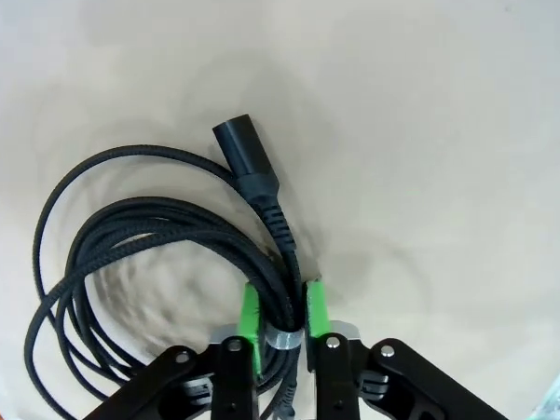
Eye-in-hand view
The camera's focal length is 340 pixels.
The 3D distance between the desk at pixel (454,128) and the black barrel plug at pixel (241,142) comes to 3.3 inches.
Between pixel (475,413) and the desk at pixel (454,128), the one more in the foreground is pixel (475,413).
A string stretched from pixel (486,281) to pixel (475,413) would measure 3.6 inches.
Relative to the camera, the black barrel plug at pixel (241,142) sits at a depth of 4.7 inches.
From the camera, pixel (486,281) is more distant than pixel (549,41) by 1.7 inches.
